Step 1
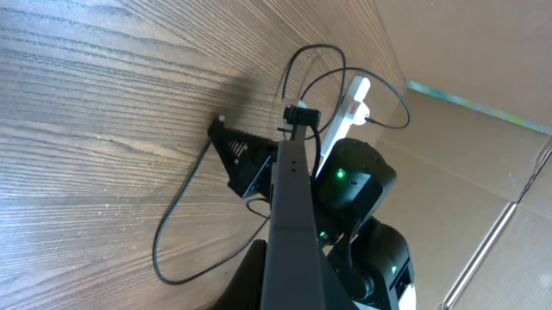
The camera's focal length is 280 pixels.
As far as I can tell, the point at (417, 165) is 97 cm from the camera.
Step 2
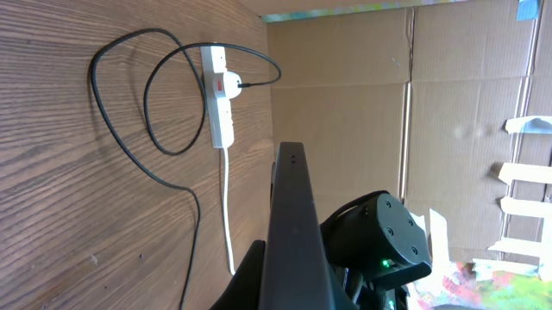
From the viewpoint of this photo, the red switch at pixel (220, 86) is 52 cm away.
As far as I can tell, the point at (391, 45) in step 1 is 73 cm from the camera.
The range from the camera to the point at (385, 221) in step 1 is 101 cm.
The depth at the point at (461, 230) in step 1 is 88 cm.
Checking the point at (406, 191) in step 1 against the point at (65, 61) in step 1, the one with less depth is the point at (65, 61) in step 1.
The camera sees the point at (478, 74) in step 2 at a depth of 79 cm.
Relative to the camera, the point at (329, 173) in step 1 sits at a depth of 29 cm.
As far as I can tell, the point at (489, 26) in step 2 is 76 cm from the camera.
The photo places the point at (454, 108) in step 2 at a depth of 83 cm.
